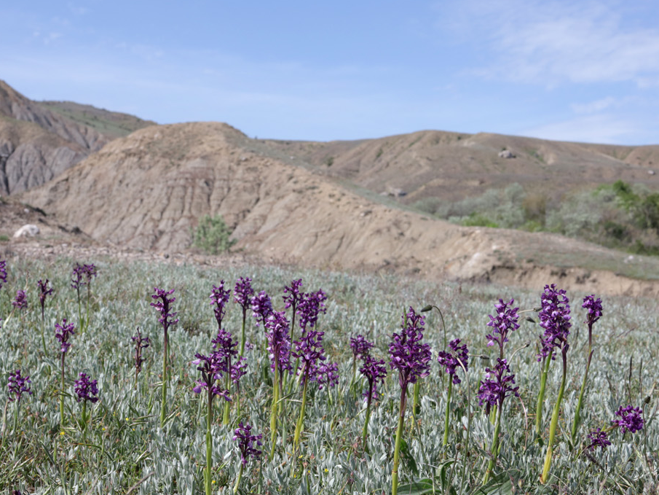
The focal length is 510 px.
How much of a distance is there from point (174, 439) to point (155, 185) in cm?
3840

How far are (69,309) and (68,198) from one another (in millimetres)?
39220

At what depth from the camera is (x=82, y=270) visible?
5.57 meters

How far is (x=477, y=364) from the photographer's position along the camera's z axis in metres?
5.27

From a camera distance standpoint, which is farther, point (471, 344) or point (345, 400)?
point (471, 344)

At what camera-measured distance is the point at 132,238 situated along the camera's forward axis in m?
35.9

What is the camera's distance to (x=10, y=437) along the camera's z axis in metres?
3.02

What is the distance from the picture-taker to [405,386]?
2187 mm

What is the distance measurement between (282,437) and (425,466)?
2.71 ft

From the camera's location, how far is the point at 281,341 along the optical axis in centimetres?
279

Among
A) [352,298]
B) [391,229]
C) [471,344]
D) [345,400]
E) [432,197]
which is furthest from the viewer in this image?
[432,197]

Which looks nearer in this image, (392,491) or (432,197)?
(392,491)

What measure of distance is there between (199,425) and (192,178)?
120 ft

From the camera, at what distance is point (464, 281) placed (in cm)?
1486

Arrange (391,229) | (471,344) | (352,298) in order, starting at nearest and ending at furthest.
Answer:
(471,344)
(352,298)
(391,229)

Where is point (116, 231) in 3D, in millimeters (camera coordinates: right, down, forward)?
(-16011, -1202, 37129)

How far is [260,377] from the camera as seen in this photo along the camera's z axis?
14.6ft

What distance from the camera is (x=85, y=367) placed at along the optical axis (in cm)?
422

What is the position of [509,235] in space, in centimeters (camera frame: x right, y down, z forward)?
(767, -51, 2284)

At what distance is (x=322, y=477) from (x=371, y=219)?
25.2 meters

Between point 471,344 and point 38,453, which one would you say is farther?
point 471,344

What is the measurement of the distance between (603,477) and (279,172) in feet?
114

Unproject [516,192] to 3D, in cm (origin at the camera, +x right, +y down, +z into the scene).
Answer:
(1831, -549, 5243)
